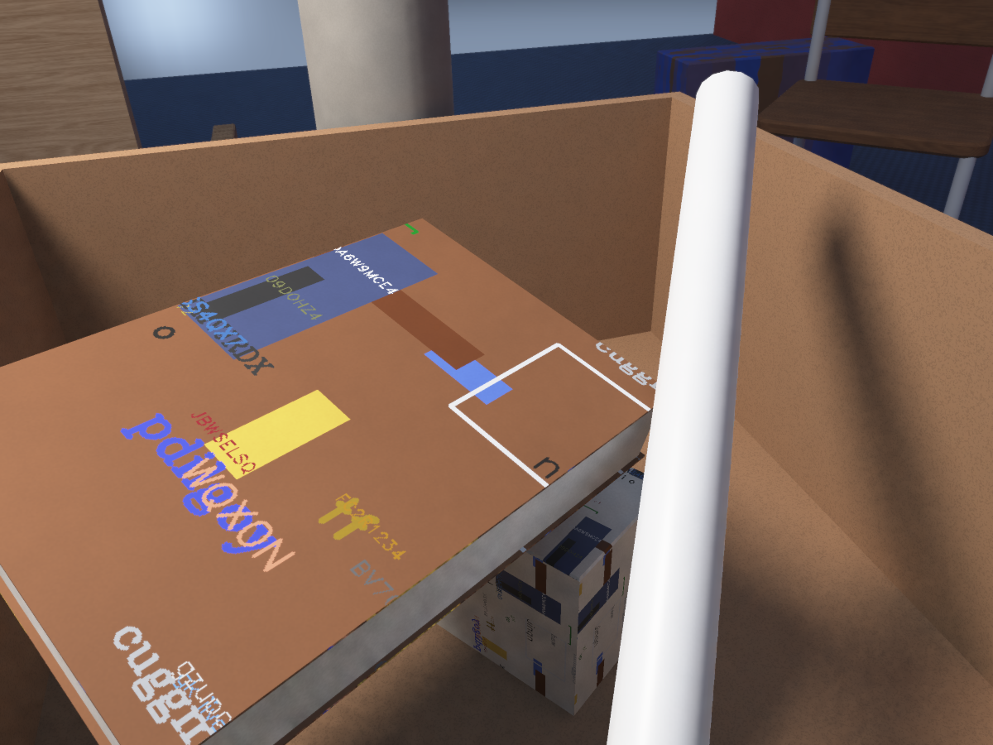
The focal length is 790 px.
closer to viewer point (4, 704) vs point (482, 172) ... point (4, 704)
camera depth of point (779, 209) ... 405 mm
point (777, 742) distance to camera ... 307 mm
deeper of point (536, 161) and point (589, 97) ... point (589, 97)
depth reading for point (899, 672) ... 332 mm
point (899, 672) → point (482, 172) length ... 338 mm
line length point (779, 209) to point (589, 97) ... 3509 mm
